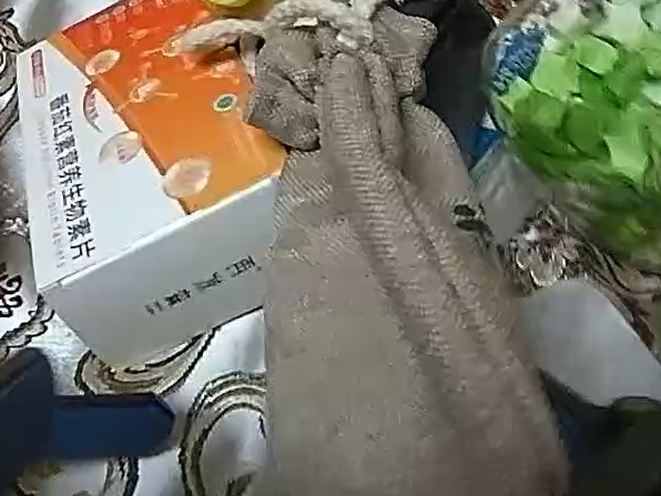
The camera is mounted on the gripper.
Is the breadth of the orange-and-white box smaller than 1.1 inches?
No.

